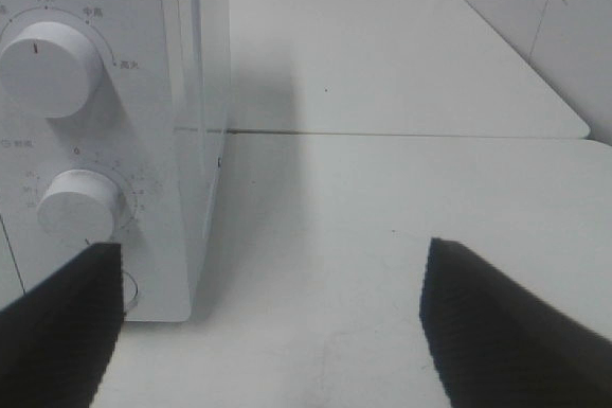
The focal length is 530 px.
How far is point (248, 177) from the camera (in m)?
0.491
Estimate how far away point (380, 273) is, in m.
0.392
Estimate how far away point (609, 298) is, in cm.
38.3
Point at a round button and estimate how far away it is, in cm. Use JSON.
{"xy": [51, 69], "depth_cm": 22.0}
